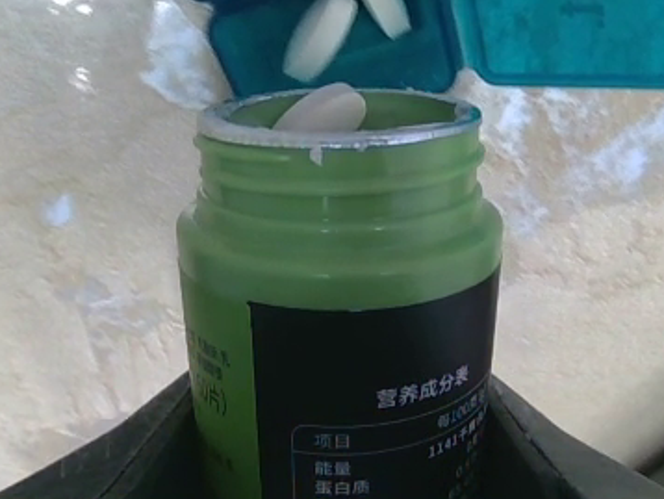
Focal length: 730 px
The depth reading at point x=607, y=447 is 10 inches.
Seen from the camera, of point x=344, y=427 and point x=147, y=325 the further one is point x=147, y=325.
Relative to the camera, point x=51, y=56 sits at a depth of 6 inches.
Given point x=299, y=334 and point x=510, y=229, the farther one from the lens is point x=510, y=229.
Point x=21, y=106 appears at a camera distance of 6 inches.
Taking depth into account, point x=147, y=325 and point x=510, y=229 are 4 inches apart.
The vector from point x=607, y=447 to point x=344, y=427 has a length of 7 inches.
